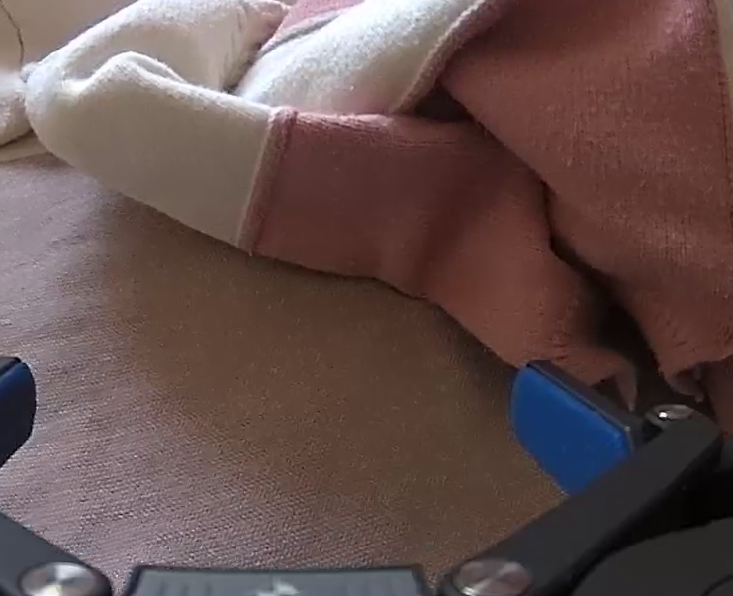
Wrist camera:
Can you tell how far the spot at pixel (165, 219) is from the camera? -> 25.7 cm
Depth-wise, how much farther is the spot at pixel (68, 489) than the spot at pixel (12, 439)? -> 6.8 cm
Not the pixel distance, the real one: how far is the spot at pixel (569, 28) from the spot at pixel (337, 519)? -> 14.7 cm
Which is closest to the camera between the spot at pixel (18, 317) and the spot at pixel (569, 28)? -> the spot at pixel (569, 28)
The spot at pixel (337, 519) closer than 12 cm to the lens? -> nope
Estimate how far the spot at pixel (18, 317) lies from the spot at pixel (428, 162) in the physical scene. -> 14.2 cm
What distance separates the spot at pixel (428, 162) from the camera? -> 21.1 cm
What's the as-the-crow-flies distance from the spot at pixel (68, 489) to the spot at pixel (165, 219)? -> 10.6 cm
